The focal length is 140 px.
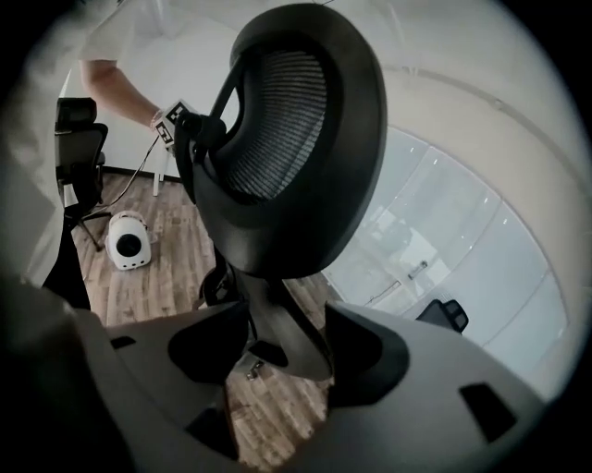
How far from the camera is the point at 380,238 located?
5.244ft

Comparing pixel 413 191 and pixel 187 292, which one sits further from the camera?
pixel 413 191

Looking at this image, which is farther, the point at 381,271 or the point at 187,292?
the point at 381,271

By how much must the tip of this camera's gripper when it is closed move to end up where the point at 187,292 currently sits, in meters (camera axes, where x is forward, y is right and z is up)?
(0.780, -0.807, -0.387)

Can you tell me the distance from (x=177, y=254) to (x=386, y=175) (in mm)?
2516

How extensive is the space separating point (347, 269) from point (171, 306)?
1998 mm

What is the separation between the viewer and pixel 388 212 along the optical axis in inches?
60.59

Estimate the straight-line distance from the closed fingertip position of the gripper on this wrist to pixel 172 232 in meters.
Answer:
1.64

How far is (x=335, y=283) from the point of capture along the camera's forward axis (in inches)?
78.77

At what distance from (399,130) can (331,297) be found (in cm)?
252.4

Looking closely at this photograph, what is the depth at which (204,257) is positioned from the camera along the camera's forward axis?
1.22 metres

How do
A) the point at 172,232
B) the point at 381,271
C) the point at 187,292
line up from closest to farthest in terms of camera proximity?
the point at 187,292, the point at 172,232, the point at 381,271

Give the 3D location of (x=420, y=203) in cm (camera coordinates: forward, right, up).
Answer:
(127.6, 148.7, 37.2)

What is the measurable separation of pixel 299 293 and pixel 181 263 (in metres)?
1.27

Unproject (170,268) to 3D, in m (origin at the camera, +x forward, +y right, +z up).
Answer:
(0.930, -1.015, -0.274)

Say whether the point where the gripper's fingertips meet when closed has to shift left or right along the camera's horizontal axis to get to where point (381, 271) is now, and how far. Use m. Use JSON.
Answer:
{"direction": "right", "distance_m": 1.061}

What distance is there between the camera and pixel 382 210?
1596 mm

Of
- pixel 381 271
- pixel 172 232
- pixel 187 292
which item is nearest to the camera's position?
pixel 187 292

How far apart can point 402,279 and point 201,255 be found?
2.21 meters

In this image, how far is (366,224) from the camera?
5.694 ft

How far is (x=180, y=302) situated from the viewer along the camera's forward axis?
0.80 meters

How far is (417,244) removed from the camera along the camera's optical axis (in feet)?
4.23

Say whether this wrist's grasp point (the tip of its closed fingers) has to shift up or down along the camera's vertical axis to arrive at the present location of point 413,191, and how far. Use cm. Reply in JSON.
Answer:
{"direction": "up", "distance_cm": 57.9}

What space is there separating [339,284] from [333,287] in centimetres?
11.1

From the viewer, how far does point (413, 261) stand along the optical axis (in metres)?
1.31

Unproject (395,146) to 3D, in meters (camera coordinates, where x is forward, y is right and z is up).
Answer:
(1.440, 1.379, 1.201)
